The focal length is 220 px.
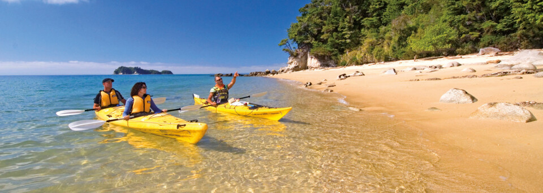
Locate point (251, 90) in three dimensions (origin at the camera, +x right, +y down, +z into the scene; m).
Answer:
(-1.96, -0.64, 21.22)

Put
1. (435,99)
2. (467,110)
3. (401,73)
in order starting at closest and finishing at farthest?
1. (467,110)
2. (435,99)
3. (401,73)

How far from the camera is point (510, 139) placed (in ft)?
13.8

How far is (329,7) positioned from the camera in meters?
48.6

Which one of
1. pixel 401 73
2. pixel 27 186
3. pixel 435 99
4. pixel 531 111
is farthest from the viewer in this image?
pixel 401 73

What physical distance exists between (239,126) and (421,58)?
30487mm

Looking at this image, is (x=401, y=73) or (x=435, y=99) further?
(x=401, y=73)

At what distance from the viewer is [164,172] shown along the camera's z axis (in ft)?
12.6

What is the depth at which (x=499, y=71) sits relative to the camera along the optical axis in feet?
40.0

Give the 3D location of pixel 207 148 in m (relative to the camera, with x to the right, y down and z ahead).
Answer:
(-1.50, 1.22, 5.08)

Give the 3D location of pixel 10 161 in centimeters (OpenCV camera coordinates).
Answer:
(-529, 132, 441)

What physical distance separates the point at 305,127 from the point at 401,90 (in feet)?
23.6

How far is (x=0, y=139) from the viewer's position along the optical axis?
576cm

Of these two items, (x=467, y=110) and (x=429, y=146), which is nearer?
(x=429, y=146)

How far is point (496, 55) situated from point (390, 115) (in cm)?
2258

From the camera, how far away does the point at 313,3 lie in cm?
5384

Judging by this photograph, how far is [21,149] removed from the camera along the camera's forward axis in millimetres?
5035

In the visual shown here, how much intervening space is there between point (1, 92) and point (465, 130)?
3400 centimetres

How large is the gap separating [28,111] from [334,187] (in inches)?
539

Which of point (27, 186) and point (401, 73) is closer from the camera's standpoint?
point (27, 186)

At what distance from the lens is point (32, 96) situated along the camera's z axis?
16.8 metres

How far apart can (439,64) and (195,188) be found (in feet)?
77.7

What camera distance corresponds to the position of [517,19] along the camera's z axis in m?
25.6
